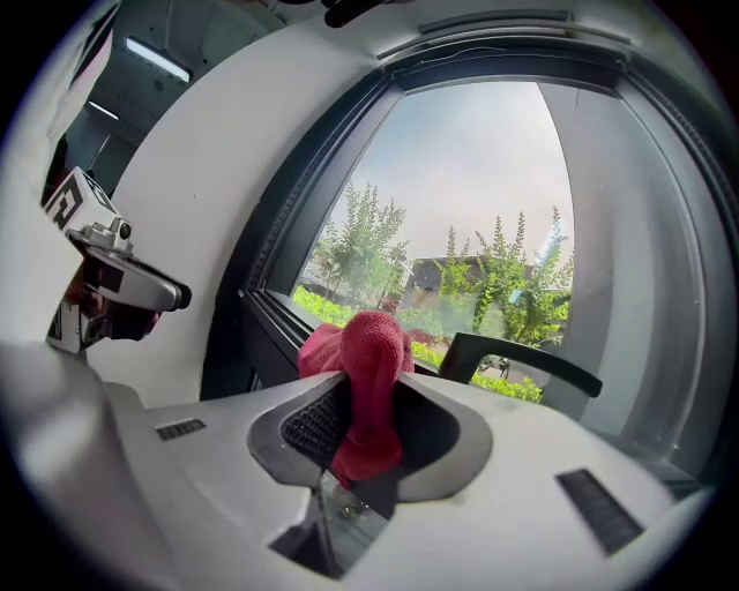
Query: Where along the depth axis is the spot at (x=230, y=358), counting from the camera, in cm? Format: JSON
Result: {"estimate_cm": 29.4}
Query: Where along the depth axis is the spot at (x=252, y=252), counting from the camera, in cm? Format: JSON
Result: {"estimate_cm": 28.4}
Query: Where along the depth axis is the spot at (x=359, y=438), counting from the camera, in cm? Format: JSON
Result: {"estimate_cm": 9.0}
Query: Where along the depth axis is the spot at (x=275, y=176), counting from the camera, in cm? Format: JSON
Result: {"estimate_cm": 27.7}
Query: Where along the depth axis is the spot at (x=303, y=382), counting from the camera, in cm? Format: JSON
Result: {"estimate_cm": 8.0}
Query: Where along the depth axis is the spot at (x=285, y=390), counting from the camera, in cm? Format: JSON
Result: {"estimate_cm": 6.7}
